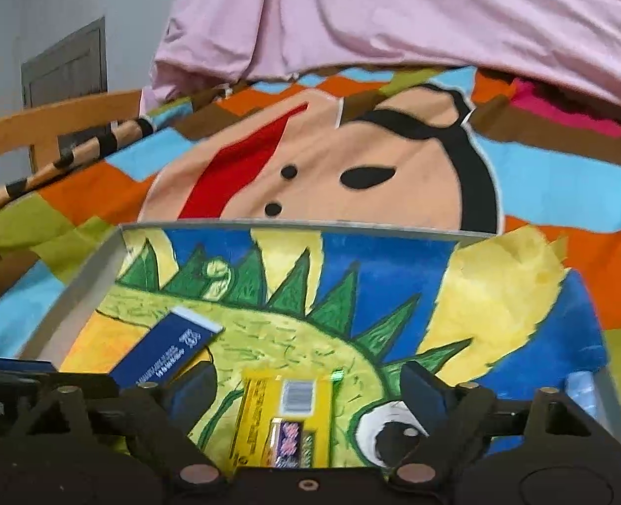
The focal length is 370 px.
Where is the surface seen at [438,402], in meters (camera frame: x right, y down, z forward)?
(0.039, 0.045, 0.100)

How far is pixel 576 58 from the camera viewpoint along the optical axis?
0.30m

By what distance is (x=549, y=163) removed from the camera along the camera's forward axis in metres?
0.28

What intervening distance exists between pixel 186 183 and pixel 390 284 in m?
0.20

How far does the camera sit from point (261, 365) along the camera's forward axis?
0.21 m

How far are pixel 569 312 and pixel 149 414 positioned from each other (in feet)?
0.75

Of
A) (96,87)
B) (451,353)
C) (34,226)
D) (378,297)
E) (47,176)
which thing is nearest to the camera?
(451,353)

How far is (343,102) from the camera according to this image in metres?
0.36

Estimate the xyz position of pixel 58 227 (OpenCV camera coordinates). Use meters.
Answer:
(-0.234, -0.027, 0.286)

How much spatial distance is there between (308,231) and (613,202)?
0.870 ft

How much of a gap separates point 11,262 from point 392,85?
406mm

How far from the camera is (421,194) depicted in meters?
0.29

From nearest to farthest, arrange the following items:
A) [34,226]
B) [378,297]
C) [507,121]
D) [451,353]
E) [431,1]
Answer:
[451,353] → [378,297] → [34,226] → [507,121] → [431,1]

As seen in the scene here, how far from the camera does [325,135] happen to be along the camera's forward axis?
0.33 metres

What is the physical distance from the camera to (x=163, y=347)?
0.21 metres

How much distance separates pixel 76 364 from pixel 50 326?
0.109 feet

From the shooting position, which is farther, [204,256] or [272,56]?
[272,56]

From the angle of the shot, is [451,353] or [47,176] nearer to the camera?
[451,353]

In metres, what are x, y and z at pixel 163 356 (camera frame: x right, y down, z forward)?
(-0.090, 0.062, 0.207)

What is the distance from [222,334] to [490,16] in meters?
0.48

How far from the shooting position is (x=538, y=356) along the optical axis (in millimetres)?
189

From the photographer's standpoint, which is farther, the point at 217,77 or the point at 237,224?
the point at 217,77

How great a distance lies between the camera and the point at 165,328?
227 mm
